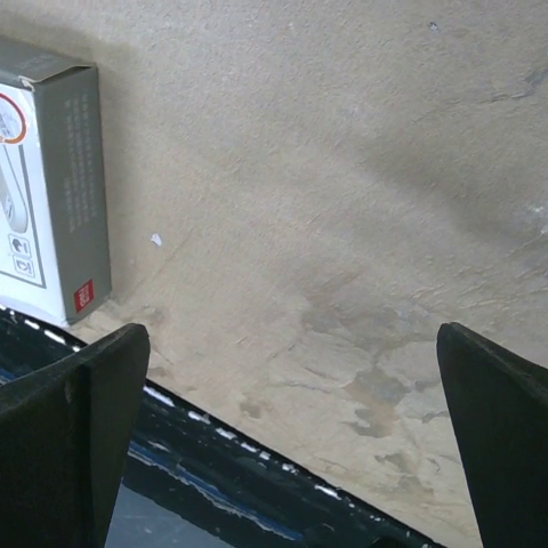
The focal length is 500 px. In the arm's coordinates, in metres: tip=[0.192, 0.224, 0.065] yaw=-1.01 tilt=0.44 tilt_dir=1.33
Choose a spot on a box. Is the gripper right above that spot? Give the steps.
Box: pixel (3, 96)
Spot straight below the gripper: (337, 245)
Gap right in the picture ≈ -0.103 m
Gap up in the picture ≈ 0.059 m
Picture right, in the arm's axes = (cos(yaw), sin(yaw)) = (cos(-1.01), sin(-1.01)) = (0.532, -0.847)
Picture up, in the arm's axes = (-sin(yaw), cos(yaw)) = (0.847, 0.532)
Move = gap right · picture right + gap up · picture up = -0.103 · (0.532, -0.847) + 0.059 · (0.847, 0.532) = (-0.005, 0.119) m
Target = tip + move = (0.192, 0.224) + (-0.005, 0.119) = (0.187, 0.343) m
Distance to move = √((-0.005)² + 0.119²) = 0.119 m
Lined up (within 0.02 m)? 0.119 ≥ 0.02, so no
